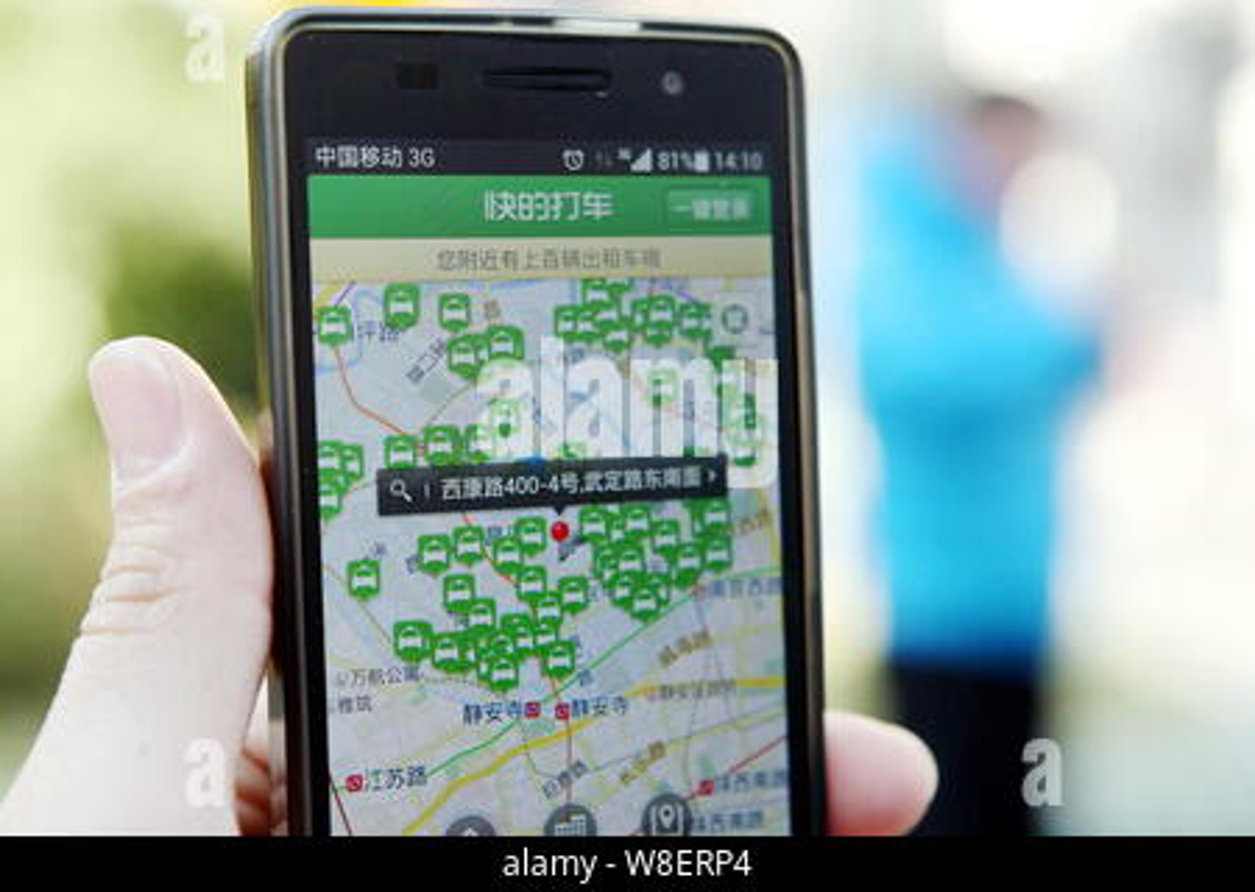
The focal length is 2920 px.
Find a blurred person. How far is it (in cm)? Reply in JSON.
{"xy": [960, 447], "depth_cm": 459.3}
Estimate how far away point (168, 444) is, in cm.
301.3
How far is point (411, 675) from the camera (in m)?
2.99
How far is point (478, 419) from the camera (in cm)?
301.2
